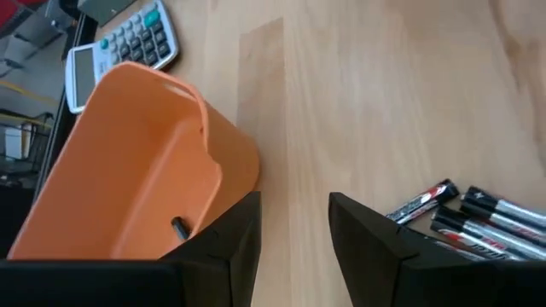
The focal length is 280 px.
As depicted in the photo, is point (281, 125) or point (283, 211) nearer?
point (283, 211)

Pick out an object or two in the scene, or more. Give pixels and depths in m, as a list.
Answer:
- orange bin (128, 170): 0.264 m

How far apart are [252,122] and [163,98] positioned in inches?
3.24

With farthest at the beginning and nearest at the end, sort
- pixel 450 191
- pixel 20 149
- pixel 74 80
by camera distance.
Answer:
pixel 20 149 → pixel 74 80 → pixel 450 191

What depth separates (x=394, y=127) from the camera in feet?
0.588

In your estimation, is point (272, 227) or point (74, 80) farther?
point (74, 80)

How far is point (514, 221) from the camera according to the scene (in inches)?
5.13

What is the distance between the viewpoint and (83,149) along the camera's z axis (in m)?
0.232

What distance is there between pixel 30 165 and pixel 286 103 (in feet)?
10.643

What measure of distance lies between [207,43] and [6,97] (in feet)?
14.721

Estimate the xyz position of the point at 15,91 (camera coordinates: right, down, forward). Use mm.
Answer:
(-3280, -822, 3456)

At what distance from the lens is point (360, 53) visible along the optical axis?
205 millimetres

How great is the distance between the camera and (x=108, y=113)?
0.236 m

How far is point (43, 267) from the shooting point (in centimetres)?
3.5

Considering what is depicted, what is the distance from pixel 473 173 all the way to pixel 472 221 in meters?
0.028

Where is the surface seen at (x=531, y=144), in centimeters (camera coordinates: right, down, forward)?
(13.3, -0.6, 14.2)

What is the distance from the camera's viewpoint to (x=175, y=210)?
0.845ft

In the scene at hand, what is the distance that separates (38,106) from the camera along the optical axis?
10.145 feet
